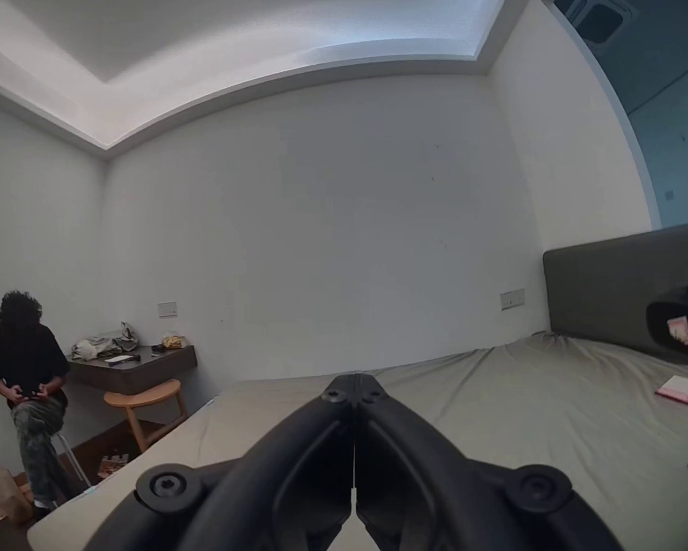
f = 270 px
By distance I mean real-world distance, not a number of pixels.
Checking: how far is the spot at pixel (461, 359) from the spot at pixel (576, 163)?
1.21 m
hey which is further back, the spot at pixel (476, 298) or the spot at pixel (529, 430)
The spot at pixel (476, 298)
Estimate how far from the lens the spot at pixel (461, 359) is.
1.31 m
Looking at this photo, what's the depth of the spot at pixel (314, 86)?
1.50 m
Depth of the spot at pixel (576, 163) minus depth of the spot at pixel (287, 460)?
0.85 m
Report the depth value at the spot at pixel (334, 171).
1.48 m
